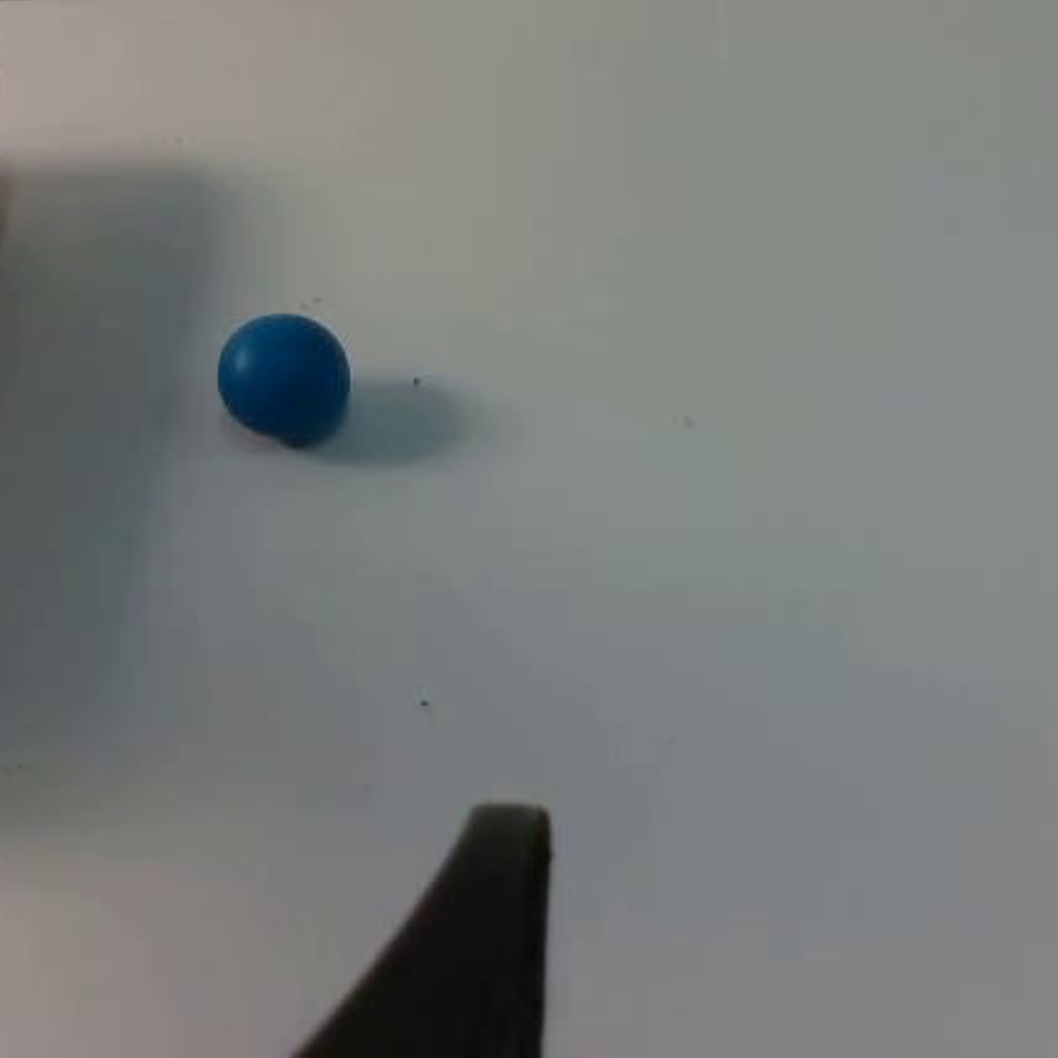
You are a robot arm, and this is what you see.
Q: Not the length, the width: how wide is the ball, in centimeters?
A: 4.4cm
Q: how far is it the table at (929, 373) to the ball at (285, 375)
In centimeters, please.
A: 22.5cm
Q: I want to know how far the table is from the camera. In centimeters, please.
A: 53.4cm
